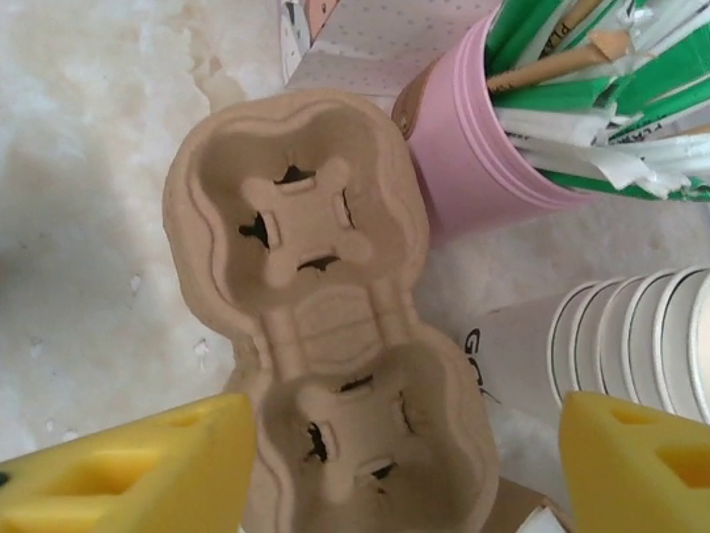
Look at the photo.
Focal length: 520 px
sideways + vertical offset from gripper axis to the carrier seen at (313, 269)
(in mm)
Shift 45 mm to the left and 59 mm down.
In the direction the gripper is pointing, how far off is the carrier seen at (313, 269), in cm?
15.1 cm along the approach axis.
